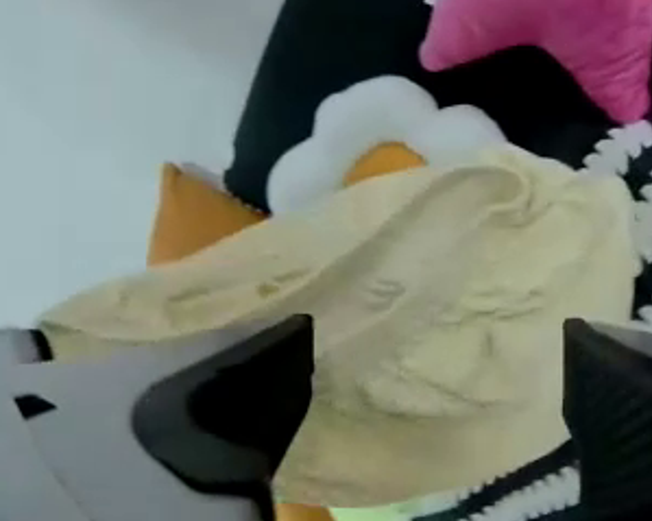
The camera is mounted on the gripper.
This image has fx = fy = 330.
Query: Looking at this photo, what's the depth of the surface at (400,99)? Use centimetres. Digits only.
Result: 35.0
Query: Looking at this photo, what's the depth of the surface at (153,7)? Use centimetres. Digits only.
Result: 36.9
Query: Looking at this photo, what's the depth of the surface at (151,175)? Use centimetres. Digits only.
Result: 57.8
Query: Looking at this photo, what's the depth of the surface at (151,18)? Use centimetres. Digits only.
Result: 38.1
Query: Looking at this photo, what's the depth of the surface at (179,83)? Use centimetres. Digits only.
Result: 45.4
Query: Looking at this photo, what's the depth of the surface at (419,53)? Use centimetres. Digits only.
Result: 30.0
Query: I want to know how far the surface at (478,134) is from the camera. Use centimetres. Digits only.
Result: 32.8
